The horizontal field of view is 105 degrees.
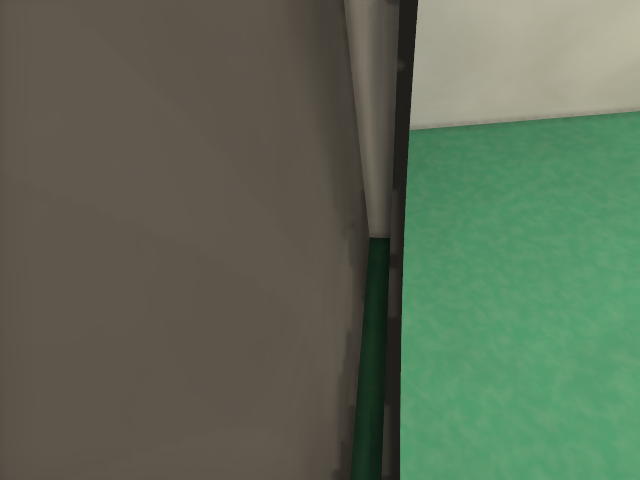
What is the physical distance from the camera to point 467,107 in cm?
134.4

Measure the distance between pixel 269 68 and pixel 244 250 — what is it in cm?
14.9

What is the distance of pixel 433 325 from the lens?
0.97m

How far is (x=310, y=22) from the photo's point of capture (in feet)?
0.94

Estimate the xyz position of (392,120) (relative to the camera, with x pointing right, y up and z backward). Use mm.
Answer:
(193, 318, -653)

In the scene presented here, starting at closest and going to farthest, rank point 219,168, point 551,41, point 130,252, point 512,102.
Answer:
1. point 130,252
2. point 219,168
3. point 551,41
4. point 512,102

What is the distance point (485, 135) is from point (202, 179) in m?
1.67

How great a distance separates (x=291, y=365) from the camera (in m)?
0.27

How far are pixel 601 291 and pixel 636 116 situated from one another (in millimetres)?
1010

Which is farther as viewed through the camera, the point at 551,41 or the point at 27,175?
the point at 551,41

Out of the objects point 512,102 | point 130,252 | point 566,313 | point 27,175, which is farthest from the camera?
point 512,102

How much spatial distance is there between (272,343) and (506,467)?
1.00 metres

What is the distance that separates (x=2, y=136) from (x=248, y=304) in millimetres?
142

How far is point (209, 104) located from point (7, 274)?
0.11 m

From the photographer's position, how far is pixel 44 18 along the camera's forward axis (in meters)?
0.07

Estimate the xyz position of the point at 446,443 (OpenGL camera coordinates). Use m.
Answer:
(0.413, -0.664, -0.799)

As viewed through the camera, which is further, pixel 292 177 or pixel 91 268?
pixel 292 177

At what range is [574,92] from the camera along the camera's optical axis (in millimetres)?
1198

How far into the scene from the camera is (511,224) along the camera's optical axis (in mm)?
1096

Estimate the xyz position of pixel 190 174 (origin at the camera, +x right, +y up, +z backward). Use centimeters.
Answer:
(-6.6, 3.3, -12.5)

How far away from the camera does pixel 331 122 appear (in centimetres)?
40.1

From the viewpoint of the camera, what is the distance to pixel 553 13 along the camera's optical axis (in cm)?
97.1

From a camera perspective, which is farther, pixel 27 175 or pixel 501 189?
pixel 501 189
